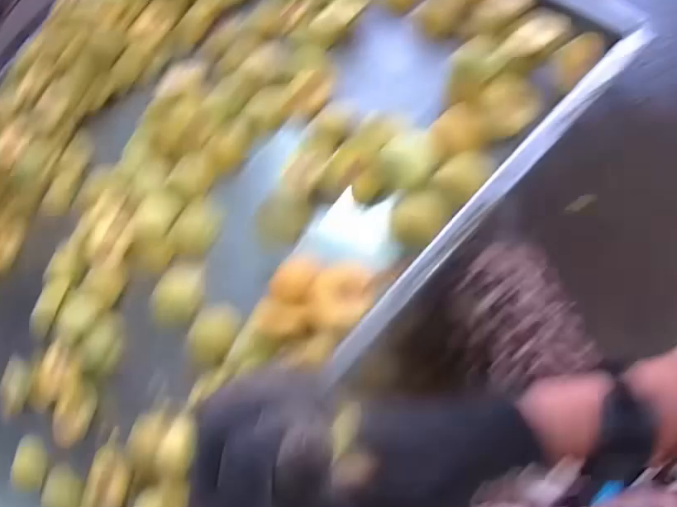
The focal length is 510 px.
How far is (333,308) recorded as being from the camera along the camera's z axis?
49.7 cm

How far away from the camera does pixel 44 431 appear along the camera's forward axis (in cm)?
56.8

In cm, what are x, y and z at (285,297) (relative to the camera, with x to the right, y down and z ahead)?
(-5.5, 4.3, 51.4)

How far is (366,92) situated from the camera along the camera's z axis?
2.060ft

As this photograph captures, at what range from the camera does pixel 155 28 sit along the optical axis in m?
0.763

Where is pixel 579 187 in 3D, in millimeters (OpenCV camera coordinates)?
(509, -151, 1001)

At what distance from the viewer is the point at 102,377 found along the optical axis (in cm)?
57.8

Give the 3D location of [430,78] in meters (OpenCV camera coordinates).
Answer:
(0.108, -0.223, 0.612)

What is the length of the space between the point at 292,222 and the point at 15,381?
45.6cm

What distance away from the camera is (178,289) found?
1.938 feet

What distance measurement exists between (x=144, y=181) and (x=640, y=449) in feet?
2.115

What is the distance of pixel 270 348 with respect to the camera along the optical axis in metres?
0.499

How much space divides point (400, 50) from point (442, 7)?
0.083m

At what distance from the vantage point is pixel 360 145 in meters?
0.554

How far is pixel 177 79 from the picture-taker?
2.304 feet
